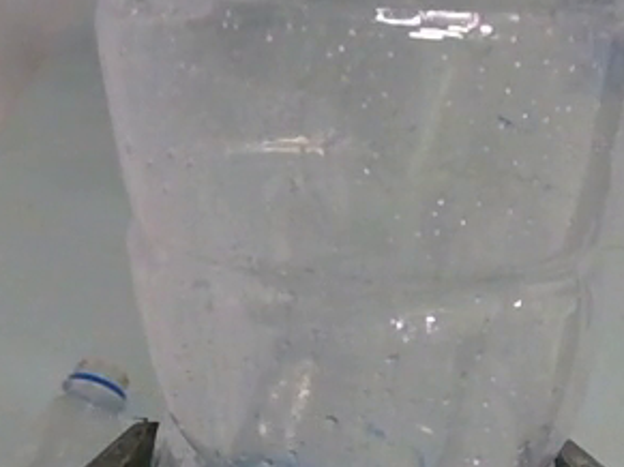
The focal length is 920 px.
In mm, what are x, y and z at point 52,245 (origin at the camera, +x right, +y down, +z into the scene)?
(-162, 9, 595)

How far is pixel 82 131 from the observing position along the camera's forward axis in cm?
65.2

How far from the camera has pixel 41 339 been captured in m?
0.55

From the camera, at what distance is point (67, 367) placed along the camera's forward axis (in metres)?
0.52

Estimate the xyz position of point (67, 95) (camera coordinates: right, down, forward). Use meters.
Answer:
(-0.175, -0.097, 0.692)

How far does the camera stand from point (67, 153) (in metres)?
0.65

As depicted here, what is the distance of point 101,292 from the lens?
1.775ft

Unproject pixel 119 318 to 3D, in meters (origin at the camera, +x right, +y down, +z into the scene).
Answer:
(-0.107, 0.048, 0.519)

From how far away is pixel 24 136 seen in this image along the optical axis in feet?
2.28

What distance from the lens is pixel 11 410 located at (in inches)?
20.73

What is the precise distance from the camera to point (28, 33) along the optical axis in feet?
2.46

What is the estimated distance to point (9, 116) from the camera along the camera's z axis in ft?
2.37
